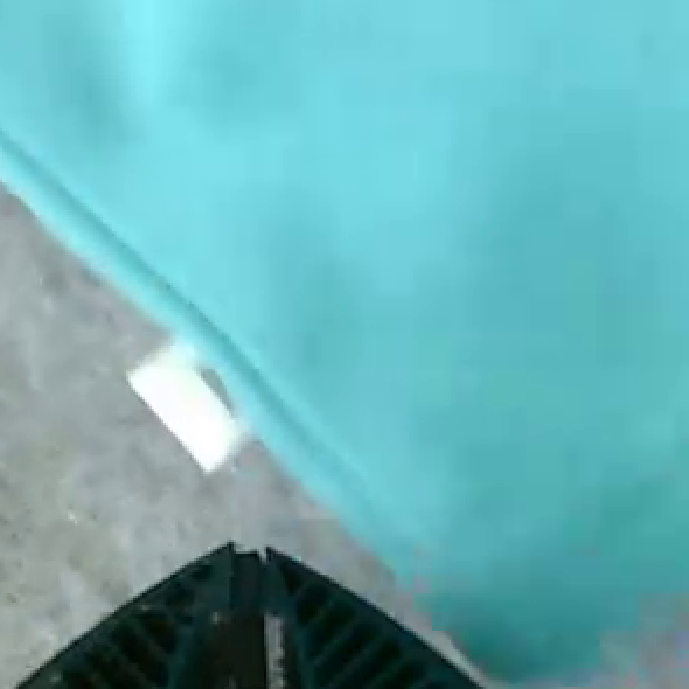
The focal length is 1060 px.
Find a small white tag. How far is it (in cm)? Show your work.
Position in the image: (183, 409)
Edge pixels: (149, 355), (235, 454)
Span in the image = √((235 - 149)² + (454 - 355)²) = 131 px
Actual span ≈ 1.9 cm
Distance from the camera = focal length × actual span / span in the image = 1060 × 1.9 / 131 = 15.4 cm
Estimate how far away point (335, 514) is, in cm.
15.4
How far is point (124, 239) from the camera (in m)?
0.14
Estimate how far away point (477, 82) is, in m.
0.11
